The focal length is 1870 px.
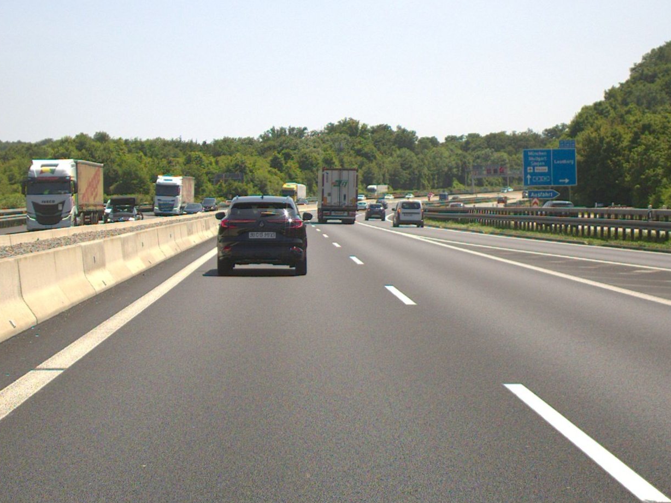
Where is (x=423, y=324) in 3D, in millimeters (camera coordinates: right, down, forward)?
(1043, 860, 22205)

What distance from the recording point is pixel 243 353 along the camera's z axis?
18.1 metres

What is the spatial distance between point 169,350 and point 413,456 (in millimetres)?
7641

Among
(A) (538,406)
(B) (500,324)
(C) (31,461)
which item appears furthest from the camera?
(B) (500,324)

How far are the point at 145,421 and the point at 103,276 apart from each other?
16932 millimetres

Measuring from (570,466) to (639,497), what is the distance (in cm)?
109

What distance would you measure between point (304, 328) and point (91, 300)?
5.73 m

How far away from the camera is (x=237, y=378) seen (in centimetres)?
1564

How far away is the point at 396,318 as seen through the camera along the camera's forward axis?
2337 cm

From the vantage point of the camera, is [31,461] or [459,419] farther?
[459,419]

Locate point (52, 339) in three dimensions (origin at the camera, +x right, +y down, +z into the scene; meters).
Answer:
(-3.00, 0.93, 19.82)

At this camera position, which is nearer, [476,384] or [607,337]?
[476,384]

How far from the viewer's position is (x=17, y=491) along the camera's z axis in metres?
9.54

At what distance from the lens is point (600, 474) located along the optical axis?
33.9 feet

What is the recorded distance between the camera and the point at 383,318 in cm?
2337

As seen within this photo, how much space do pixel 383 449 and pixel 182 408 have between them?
255cm

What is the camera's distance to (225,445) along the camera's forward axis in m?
11.5

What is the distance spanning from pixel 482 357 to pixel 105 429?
6198mm

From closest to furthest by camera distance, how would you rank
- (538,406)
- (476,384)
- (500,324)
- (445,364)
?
(538,406) → (476,384) → (445,364) → (500,324)

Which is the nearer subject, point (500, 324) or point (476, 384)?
point (476, 384)

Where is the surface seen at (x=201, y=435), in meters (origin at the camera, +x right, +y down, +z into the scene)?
(-0.85, 1.15, 11.82)

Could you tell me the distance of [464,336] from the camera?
2024 centimetres

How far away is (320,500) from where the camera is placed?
939 cm
